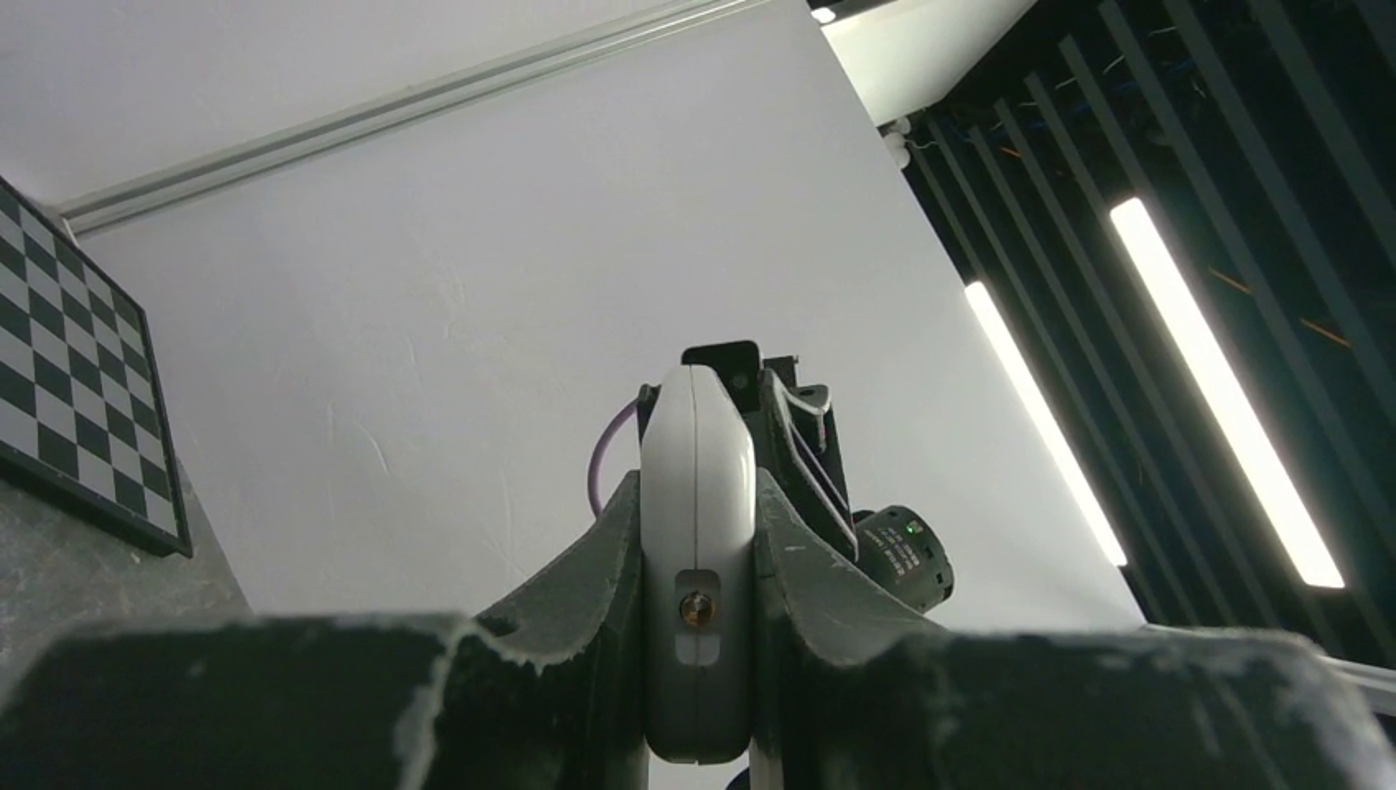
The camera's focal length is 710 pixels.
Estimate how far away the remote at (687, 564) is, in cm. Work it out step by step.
Actual size ≈ 1.5 cm
Endpoints: (644, 564), (751, 564)
Size in the image = 751 − 644 = 107 px
Distance from the camera = focal length × actual size / size in the image = 710 × 1.5 / 107 = 10.0 cm
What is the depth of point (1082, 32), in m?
1.945
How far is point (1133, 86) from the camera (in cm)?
193.8
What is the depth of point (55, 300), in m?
0.584
